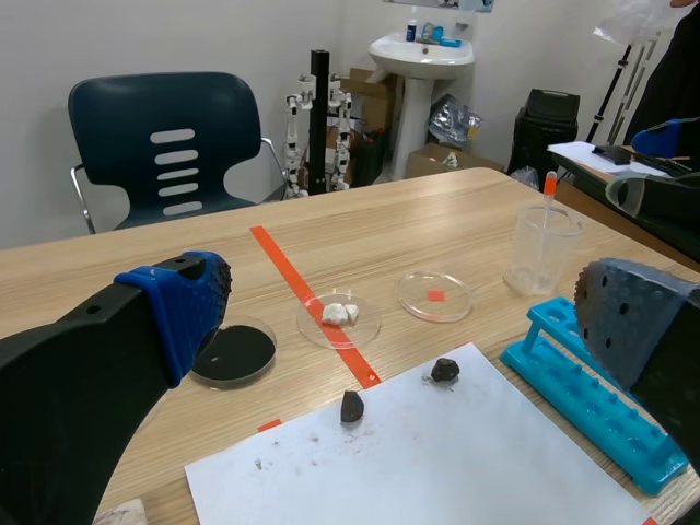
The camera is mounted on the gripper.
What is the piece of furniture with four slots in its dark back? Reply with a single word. Chair
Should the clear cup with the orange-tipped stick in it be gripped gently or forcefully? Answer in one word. Gently
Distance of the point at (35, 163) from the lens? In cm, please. 101.9
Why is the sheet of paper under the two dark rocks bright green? The sheet of paper under the dark rocks is white, not green.
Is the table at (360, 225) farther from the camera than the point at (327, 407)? Yes
